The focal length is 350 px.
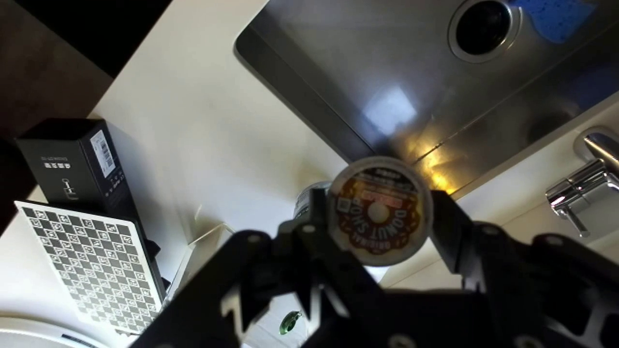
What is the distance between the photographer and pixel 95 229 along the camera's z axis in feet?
1.665

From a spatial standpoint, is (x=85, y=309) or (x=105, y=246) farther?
(x=85, y=309)

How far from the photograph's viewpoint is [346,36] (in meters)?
0.608

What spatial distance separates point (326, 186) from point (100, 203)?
0.332 metres

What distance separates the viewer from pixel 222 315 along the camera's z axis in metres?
0.087

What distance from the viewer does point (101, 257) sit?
540 mm

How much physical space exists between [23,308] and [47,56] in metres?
0.988

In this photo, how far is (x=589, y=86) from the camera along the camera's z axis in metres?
0.636

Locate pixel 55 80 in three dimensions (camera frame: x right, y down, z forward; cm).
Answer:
(-100.1, -37.1, 138.7)

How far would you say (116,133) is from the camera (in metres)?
0.531

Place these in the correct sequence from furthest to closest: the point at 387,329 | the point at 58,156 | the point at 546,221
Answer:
the point at 546,221 > the point at 58,156 > the point at 387,329

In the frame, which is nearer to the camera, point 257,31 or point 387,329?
point 387,329

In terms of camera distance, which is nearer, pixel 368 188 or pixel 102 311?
pixel 368 188

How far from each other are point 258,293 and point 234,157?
0.448 m

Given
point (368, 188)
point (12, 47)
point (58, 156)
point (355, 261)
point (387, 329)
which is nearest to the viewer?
point (387, 329)

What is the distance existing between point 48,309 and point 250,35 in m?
0.746

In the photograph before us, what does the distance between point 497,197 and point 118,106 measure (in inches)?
23.68

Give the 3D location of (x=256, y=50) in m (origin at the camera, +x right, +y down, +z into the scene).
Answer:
(-0.087, -0.195, 0.551)

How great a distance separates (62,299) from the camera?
76.4cm

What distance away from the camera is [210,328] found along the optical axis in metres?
0.082

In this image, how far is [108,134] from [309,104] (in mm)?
308

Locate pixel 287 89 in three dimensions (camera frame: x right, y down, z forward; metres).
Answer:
(-0.037, -0.132, 0.546)

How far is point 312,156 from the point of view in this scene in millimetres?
541
